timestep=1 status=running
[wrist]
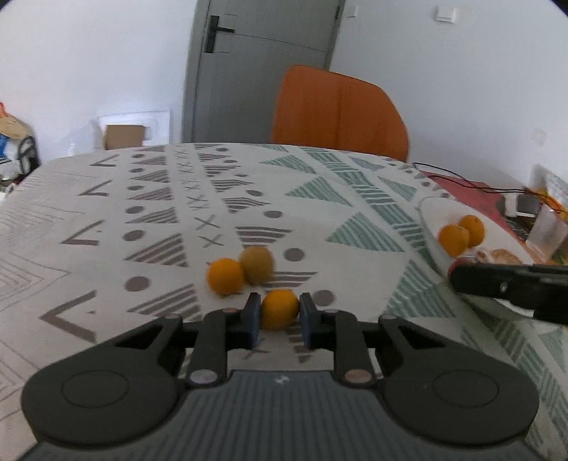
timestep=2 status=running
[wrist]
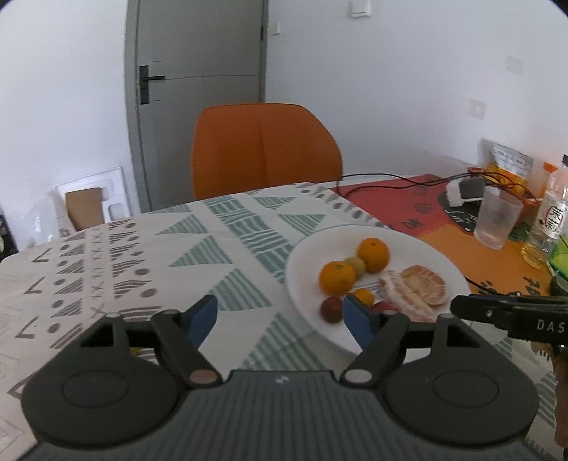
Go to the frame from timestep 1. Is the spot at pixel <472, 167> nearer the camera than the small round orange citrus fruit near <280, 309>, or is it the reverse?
The small round orange citrus fruit near <280, 309>.
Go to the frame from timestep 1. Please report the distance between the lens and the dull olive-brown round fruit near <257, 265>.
Approx. 179mm.
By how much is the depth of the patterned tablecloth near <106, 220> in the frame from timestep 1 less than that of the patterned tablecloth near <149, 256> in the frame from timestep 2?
117mm.
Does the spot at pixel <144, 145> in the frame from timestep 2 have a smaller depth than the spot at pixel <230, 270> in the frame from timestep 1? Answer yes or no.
No.
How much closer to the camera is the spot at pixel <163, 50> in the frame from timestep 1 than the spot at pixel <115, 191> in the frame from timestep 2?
277mm.
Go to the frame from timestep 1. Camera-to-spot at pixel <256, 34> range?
Approx. 1187mm.
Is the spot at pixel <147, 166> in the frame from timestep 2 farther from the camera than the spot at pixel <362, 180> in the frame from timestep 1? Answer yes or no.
Yes.
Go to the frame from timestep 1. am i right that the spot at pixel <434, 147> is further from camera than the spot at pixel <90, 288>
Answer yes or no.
Yes.
